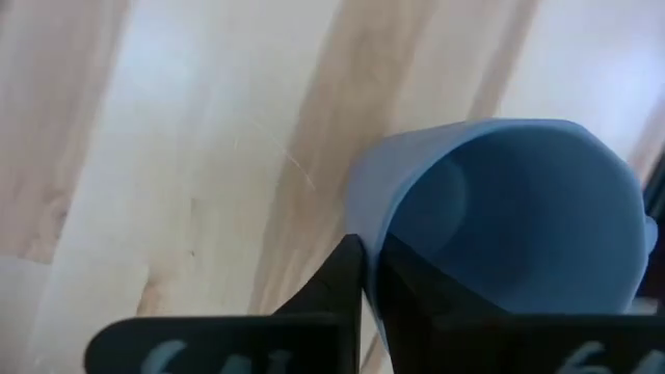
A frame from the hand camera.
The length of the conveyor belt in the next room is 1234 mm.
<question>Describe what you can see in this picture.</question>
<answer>A black gripper is at the rim of a light blue cup above a pale wooden surface.</answer>
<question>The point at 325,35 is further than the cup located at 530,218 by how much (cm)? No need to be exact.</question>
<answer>2 centimeters.</answer>
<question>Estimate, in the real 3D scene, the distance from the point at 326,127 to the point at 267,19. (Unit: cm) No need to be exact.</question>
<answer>6 centimeters.</answer>
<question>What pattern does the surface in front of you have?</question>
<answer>Wood grain with lighter and darker strips</answer>
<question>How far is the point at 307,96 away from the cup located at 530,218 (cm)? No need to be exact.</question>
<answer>12 centimeters.</answer>
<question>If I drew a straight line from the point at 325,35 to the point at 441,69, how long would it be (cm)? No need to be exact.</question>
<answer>6 centimeters.</answer>
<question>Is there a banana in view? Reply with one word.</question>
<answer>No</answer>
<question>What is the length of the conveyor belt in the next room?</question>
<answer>1234 mm</answer>
